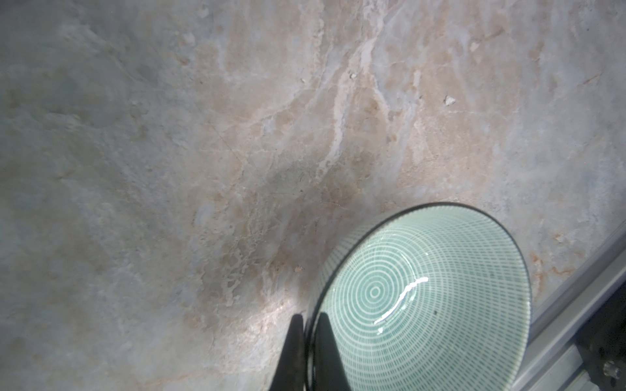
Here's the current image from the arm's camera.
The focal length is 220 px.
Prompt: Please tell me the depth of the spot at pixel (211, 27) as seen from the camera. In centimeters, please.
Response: 12.2 cm

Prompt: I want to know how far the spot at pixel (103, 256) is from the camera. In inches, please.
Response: 4.6 in

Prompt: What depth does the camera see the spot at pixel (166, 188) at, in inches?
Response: 4.8 in

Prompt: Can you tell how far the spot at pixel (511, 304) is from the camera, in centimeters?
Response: 10.4 cm

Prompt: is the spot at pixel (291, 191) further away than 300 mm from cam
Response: nope

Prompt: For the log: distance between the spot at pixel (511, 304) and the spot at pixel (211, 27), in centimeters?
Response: 20.4 cm

